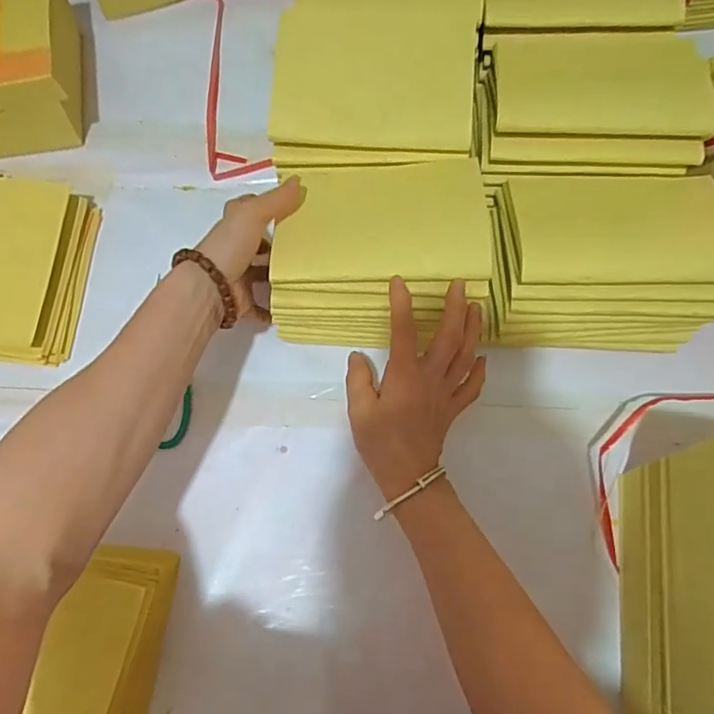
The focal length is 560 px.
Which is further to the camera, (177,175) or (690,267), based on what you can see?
(177,175)

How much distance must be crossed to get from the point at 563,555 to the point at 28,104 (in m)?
0.61

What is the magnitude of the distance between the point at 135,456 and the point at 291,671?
0.706 ft

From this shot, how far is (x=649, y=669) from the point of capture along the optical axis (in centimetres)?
37.1

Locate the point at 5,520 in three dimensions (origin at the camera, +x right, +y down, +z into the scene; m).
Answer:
(-0.166, 0.077, 0.266)

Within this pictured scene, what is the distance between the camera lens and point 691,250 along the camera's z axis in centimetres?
40.6

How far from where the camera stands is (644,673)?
1.233 feet

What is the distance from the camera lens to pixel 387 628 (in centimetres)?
40.8

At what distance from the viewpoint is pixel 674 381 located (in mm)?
521

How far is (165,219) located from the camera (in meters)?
0.56

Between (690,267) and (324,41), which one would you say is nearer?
(690,267)

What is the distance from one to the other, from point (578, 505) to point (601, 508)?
0.02 metres

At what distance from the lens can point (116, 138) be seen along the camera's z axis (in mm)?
593

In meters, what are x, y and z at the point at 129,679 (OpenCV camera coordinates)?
(-0.148, 0.209, 0.365)

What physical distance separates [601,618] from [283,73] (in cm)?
48.4

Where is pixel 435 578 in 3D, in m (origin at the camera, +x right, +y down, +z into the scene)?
(0.047, 0.134, 0.339)

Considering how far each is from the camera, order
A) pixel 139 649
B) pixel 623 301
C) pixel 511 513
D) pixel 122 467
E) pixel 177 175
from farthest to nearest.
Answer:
pixel 177 175, pixel 511 513, pixel 623 301, pixel 139 649, pixel 122 467

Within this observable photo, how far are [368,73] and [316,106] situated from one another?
0.160 ft

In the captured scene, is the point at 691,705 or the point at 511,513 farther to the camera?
the point at 511,513

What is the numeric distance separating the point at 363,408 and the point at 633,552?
231 mm

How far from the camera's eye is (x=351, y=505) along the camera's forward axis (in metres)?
0.45

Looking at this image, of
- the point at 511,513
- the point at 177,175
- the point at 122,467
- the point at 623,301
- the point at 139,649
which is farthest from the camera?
the point at 177,175

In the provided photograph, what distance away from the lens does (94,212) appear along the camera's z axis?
548 millimetres
